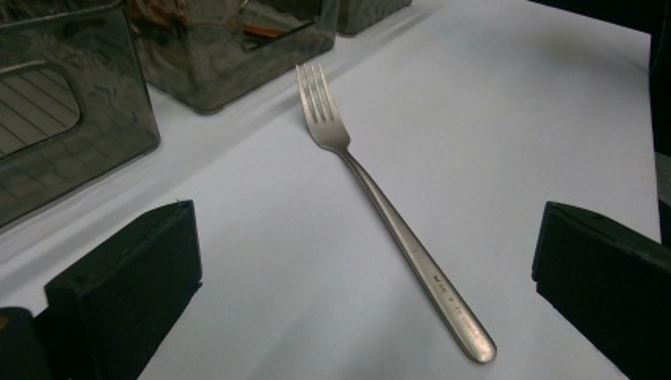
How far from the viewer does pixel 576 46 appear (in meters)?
0.383

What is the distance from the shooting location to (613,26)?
0.447m

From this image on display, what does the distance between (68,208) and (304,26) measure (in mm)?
194

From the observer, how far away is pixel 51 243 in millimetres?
150

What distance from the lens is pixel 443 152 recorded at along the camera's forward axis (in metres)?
0.227

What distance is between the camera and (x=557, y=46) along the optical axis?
377mm

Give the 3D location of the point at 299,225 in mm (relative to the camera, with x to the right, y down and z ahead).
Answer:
(-18, 18, 173)

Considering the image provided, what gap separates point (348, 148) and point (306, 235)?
2.87 inches

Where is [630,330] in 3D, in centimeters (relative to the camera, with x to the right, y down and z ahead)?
(5.5, 2.6, 6.4)

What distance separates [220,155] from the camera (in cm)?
20.0

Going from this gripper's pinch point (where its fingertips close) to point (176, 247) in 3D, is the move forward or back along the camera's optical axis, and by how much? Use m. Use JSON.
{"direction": "back", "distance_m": 0.038}

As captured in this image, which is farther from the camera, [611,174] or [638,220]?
[611,174]

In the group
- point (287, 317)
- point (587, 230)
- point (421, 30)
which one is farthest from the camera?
point (421, 30)

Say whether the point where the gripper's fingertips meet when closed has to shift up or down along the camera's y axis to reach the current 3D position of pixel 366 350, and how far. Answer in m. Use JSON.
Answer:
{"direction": "down", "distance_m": 0.056}

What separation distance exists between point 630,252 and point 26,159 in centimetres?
20.1

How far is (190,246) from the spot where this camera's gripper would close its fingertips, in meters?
0.055

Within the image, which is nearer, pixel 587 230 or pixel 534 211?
pixel 587 230

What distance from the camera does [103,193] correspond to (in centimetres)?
17.1

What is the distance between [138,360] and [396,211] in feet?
0.455

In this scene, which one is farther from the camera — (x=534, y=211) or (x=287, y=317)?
(x=534, y=211)

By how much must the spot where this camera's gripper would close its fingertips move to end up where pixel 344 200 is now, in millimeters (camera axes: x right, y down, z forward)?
(-5, -2, 74)

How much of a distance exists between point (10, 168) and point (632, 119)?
16.28 inches

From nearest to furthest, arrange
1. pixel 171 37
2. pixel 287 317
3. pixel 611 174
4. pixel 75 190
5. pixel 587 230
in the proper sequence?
pixel 587 230
pixel 287 317
pixel 75 190
pixel 171 37
pixel 611 174

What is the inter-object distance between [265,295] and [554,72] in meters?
0.344

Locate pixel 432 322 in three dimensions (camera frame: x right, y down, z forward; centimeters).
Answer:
(4.1, 5.6, 14.6)

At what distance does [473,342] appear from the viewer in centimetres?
14.0

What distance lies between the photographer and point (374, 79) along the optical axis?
0.281 metres
